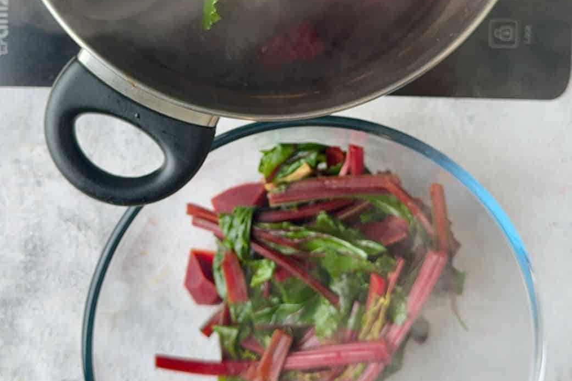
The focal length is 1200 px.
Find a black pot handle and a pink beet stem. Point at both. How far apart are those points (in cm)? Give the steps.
Black pot handle: at (113, 103), depth: about 53.3 cm
Pink beet stem: at (287, 360), depth: about 58.3 cm
Difference in the image plane: about 15.0 cm
Depth difference = 58.3 - 53.3 = 5.0 cm
Straight-line distance = sqrt(difference in the image plane^2 + depth difference^2) = sqrt(15.0^2 + 5.0^2) = 15.8 cm
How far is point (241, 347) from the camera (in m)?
0.594
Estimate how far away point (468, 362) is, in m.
0.610
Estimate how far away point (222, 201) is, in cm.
60.6
